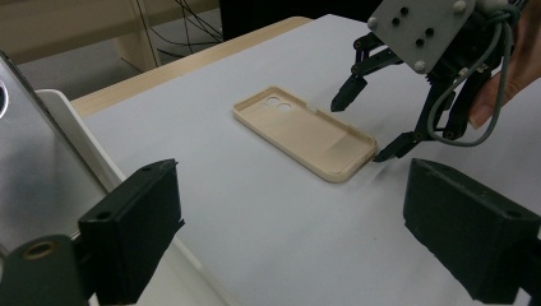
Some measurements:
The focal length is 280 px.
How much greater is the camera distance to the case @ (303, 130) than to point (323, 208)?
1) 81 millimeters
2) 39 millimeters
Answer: 1
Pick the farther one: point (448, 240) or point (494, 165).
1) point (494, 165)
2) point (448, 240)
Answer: 1
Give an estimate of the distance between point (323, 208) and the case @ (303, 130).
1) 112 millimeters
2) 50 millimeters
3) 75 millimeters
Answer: 1
